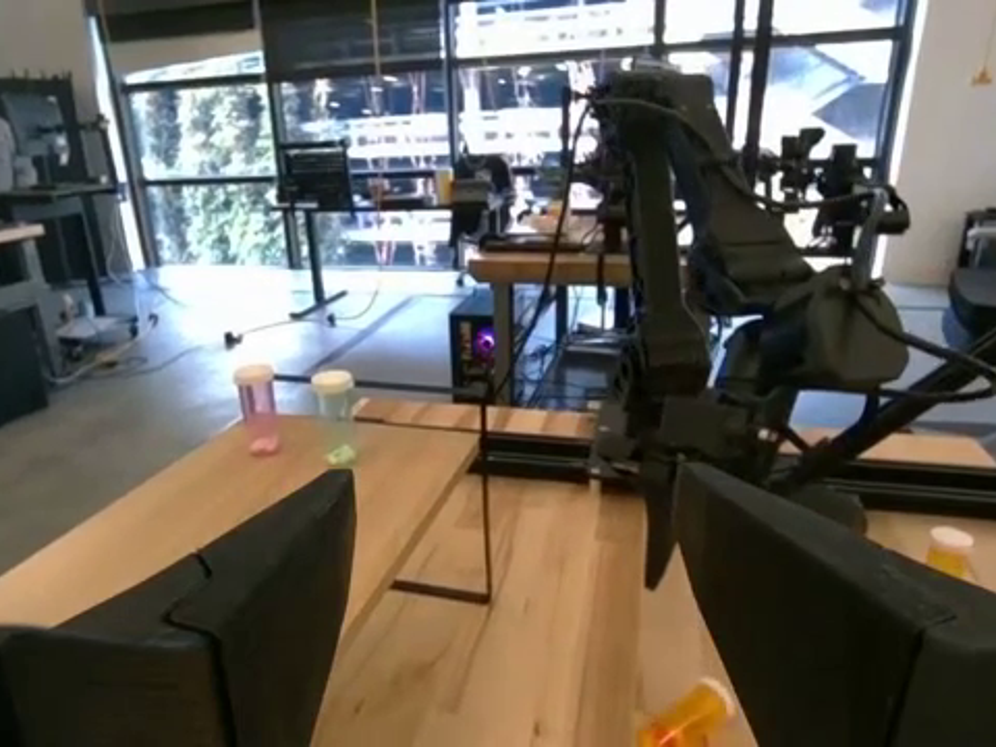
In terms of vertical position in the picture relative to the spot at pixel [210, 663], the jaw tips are further up.
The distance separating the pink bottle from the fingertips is 422 mm.
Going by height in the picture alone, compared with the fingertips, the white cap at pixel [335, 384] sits higher.
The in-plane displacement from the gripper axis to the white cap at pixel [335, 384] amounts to 99 mm to the left and 121 mm down.
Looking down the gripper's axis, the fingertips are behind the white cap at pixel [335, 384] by 378 mm.
